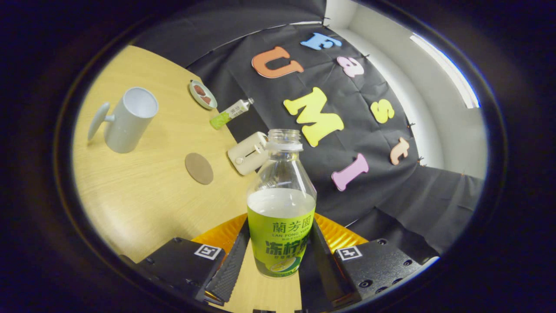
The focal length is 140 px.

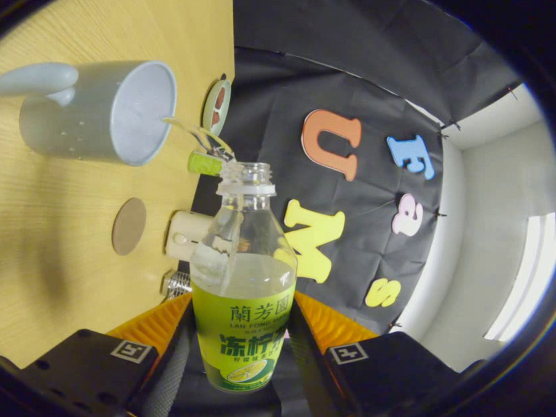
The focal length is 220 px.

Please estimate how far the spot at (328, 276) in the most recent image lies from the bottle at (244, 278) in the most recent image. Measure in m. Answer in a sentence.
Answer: I'd say 0.860 metres.
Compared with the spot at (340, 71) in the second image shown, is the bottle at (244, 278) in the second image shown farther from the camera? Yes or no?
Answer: No
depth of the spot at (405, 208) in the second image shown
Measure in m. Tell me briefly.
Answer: Estimated at 0.938 metres.
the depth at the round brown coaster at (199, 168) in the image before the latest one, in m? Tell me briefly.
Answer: Close to 0.340 metres.
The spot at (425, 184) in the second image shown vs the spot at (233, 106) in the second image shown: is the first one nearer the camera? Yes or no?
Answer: No
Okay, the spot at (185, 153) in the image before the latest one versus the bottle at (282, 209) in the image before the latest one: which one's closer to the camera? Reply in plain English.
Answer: The bottle at (282, 209) in the image before the latest one, by the look of it.
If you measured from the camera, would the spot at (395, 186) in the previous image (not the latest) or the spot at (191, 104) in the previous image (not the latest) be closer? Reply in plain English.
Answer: Closer: the spot at (191, 104) in the previous image (not the latest)
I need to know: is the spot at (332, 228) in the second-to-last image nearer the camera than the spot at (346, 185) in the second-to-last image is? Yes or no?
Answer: Yes
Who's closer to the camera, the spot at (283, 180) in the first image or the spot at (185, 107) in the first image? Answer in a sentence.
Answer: The spot at (283, 180) in the first image is closer.
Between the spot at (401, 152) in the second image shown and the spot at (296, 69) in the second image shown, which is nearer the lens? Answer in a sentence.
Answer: The spot at (296, 69) in the second image shown is closest.
